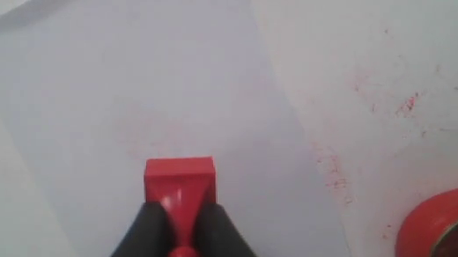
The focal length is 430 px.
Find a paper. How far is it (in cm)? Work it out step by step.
Position in the image: (138, 61)
Opposite edges: (43, 191), (284, 94)
Apparent span = √((284 − 43)² + (191 − 94)²) = 260 px
True span ≈ 10.0 cm
Depth = focal length × true span ÷ apparent span = 430 × 10.0 ÷ 260 = 16.5 cm
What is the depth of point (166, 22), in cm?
15.6
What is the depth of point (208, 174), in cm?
11.9
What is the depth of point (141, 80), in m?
0.160
